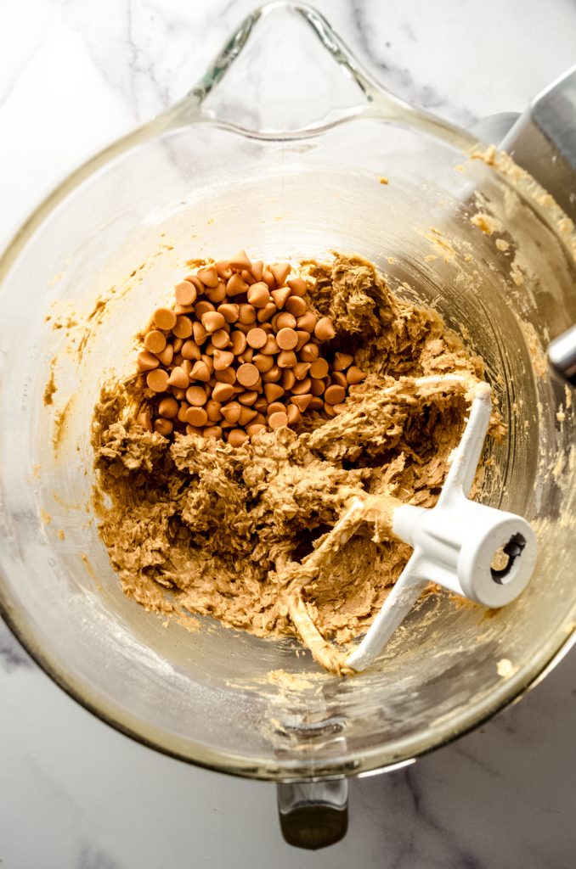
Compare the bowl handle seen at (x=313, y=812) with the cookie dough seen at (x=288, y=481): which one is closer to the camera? The bowl handle
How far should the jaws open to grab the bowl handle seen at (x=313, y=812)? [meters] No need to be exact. Approximately 0.03 m
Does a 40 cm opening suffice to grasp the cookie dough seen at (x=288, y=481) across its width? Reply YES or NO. YES
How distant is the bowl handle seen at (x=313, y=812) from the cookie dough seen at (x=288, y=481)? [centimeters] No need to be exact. Approximately 15 cm
